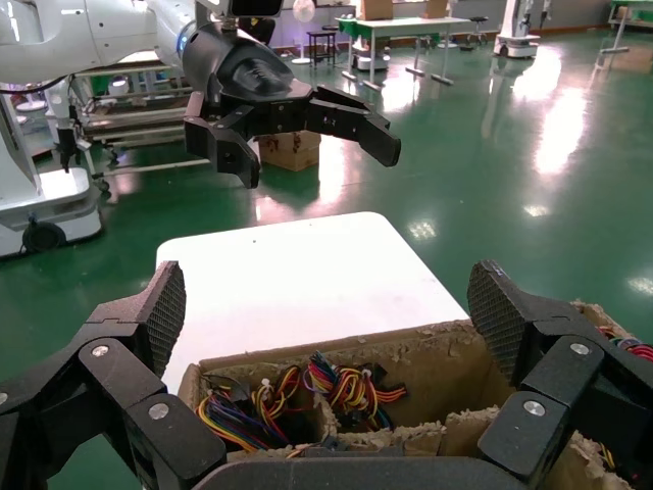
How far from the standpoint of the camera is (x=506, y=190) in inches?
105.47

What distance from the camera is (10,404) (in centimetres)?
8.0

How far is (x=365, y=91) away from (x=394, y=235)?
380.8 centimetres

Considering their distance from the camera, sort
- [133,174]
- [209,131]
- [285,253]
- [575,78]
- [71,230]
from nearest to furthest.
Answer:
[209,131], [285,253], [71,230], [133,174], [575,78]

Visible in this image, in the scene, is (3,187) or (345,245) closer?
(345,245)

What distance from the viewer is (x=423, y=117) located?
381.8 cm

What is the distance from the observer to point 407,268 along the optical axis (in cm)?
95.5

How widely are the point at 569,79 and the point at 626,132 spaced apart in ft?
5.523

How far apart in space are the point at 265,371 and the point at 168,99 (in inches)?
126.45

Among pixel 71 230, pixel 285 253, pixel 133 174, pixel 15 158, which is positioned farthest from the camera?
pixel 133 174

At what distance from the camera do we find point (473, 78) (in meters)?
4.885

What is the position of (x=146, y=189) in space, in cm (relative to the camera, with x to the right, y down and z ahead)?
(-117.2, -36.2, 281.8)

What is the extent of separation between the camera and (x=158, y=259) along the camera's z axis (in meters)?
0.987

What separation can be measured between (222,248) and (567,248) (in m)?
1.783

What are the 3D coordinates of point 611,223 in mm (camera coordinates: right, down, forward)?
(1444, -111, 2352)

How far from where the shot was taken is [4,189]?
1.959 m

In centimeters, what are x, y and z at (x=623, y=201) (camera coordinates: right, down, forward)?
(162.4, -23.7, 254.1)

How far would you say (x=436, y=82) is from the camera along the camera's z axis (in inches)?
188.23

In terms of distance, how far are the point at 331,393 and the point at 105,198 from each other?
2.759 meters

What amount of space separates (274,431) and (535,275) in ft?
6.149

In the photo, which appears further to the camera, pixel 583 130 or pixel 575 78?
pixel 575 78

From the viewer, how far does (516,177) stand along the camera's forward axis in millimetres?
2818

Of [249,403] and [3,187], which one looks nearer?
[249,403]
